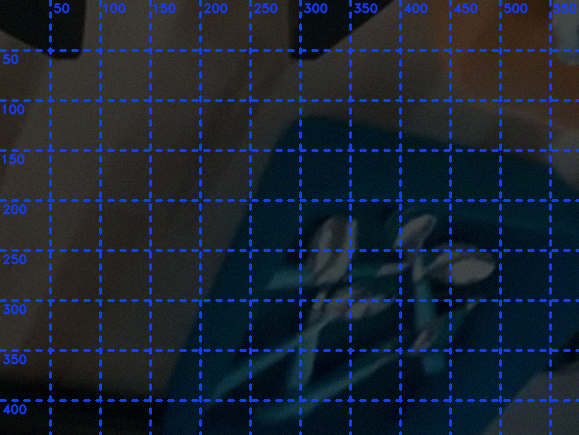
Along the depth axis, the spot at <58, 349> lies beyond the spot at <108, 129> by 102 mm.
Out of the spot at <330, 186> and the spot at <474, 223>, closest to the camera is the spot at <330, 186>.
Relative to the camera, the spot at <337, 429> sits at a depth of 534 mm.
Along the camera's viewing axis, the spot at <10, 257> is 386 mm out.
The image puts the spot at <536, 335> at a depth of 434 mm.
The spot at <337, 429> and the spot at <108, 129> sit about 293 mm from each other.
